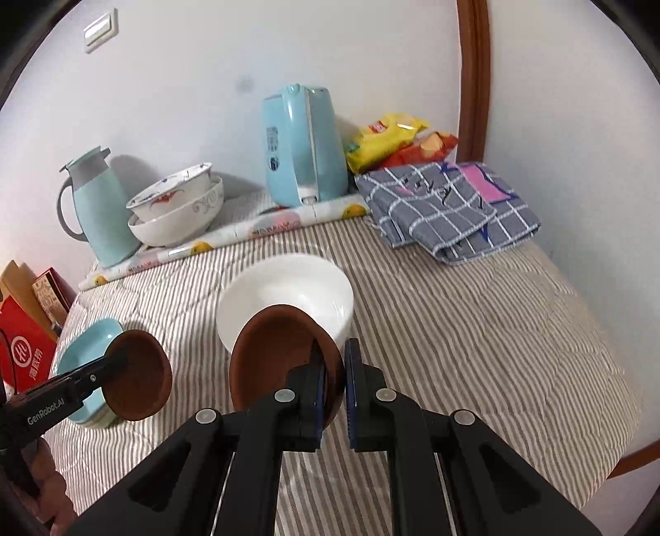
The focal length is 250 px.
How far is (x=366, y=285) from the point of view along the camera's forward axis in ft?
0.972

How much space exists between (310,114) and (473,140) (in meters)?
0.470

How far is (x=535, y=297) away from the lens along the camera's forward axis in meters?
0.259

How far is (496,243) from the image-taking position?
1.058 feet

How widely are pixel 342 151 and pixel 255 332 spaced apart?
14.56 inches

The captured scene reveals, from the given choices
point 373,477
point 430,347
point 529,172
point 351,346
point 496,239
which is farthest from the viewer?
point 529,172

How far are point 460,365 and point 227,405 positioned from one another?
0.747ft

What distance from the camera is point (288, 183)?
0.380m

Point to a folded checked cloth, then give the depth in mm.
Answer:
[450,210], 329 mm

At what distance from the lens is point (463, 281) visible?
0.289 metres

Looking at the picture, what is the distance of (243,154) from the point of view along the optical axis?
0.453 meters

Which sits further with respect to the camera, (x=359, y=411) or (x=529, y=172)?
(x=529, y=172)

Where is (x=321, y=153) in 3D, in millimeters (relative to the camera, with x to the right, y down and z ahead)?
(-20, -197, 357)

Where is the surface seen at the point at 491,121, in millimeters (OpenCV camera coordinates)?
(380, -389, 437)

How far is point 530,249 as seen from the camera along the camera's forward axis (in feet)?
1.060

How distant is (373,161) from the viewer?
17.03 inches

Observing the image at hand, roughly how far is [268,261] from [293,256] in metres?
0.026

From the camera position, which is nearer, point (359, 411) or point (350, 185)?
point (359, 411)
